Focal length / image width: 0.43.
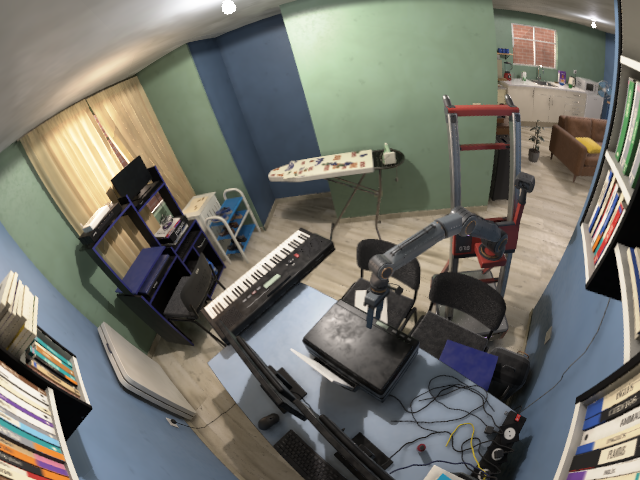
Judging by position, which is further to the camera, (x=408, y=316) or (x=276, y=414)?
(x=408, y=316)

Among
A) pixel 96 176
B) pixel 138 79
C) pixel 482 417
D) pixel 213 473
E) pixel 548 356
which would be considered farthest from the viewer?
pixel 138 79

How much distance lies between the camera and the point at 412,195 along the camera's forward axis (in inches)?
109.37

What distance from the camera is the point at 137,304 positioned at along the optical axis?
192.5 centimetres

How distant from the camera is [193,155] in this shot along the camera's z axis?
9.179 feet

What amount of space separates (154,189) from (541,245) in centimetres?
383.1

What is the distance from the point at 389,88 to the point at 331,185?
1.166m

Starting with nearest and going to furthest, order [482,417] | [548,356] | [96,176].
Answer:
[482,417] → [548,356] → [96,176]

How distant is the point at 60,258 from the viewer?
148.1 centimetres

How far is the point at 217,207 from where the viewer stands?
3036 millimetres

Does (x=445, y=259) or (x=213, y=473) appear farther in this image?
(x=445, y=259)

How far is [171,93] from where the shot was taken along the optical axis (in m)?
2.274

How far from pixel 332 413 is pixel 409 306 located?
87.5cm

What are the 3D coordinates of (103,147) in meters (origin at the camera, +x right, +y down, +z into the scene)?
(-1.959, -0.837, 1.843)

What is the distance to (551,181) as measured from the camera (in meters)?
2.807

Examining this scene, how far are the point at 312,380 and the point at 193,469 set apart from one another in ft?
3.027

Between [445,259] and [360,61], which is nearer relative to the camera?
[360,61]

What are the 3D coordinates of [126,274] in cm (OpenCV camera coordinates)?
(-174.5, 31.1, 203.8)

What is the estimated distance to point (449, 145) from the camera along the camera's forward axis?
126.5 centimetres

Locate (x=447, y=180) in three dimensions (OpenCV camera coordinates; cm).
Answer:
(131.8, -61.5, 258.5)

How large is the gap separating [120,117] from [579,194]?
18.085ft

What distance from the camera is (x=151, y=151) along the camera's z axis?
2474 mm

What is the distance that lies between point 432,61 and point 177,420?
138.35 inches
